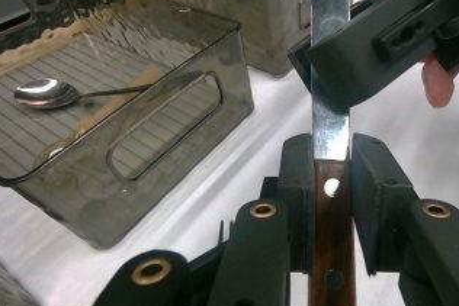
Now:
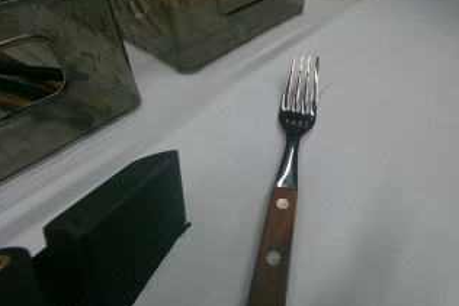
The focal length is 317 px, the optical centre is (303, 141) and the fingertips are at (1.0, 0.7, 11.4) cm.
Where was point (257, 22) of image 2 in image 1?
[199, 144]
